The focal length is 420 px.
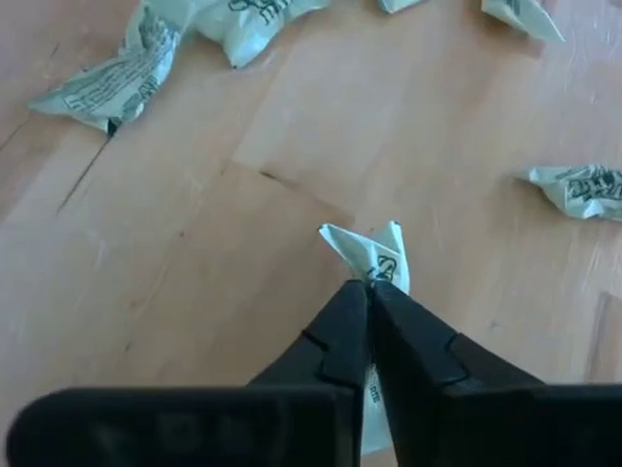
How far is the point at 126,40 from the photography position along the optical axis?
0.419 feet

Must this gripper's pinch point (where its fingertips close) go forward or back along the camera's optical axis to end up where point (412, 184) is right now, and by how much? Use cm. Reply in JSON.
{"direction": "forward", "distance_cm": 2.8}

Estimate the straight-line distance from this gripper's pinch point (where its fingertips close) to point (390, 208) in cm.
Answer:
3.7

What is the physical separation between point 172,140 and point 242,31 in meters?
0.042

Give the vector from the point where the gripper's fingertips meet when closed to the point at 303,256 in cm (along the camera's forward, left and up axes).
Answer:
(1.6, 1.9, 1.2)

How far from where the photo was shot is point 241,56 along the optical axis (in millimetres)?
137

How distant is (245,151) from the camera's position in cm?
13.1

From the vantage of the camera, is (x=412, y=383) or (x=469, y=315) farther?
(x=469, y=315)

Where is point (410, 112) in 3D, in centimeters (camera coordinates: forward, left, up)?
(14.4, -3.4, 4.2)

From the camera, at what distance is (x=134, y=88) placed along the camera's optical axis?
0.126m

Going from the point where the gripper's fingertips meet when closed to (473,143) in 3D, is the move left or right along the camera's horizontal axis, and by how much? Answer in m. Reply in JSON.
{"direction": "right", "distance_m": 0.040}

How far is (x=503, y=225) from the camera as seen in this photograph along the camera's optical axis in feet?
0.449

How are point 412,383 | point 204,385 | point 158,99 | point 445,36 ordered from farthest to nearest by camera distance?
1. point 445,36
2. point 158,99
3. point 204,385
4. point 412,383

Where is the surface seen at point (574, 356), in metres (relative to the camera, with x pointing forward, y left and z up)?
(0.128, -0.084, -0.039)

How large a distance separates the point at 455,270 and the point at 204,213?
78mm

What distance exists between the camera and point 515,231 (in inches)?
5.39

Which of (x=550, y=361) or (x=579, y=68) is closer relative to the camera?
(x=550, y=361)

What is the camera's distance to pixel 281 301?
120 millimetres

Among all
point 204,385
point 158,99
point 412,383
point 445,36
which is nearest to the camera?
point 412,383

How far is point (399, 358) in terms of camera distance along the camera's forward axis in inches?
3.14

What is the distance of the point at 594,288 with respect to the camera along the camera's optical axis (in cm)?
13.6

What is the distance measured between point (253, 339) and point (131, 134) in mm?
70

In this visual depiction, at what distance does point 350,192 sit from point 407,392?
2.77 inches

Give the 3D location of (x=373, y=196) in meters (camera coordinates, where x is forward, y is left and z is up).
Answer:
(0.133, -0.020, 0.012)

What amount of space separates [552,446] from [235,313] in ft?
0.300

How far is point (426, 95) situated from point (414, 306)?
0.089m

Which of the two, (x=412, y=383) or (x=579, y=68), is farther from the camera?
(x=579, y=68)
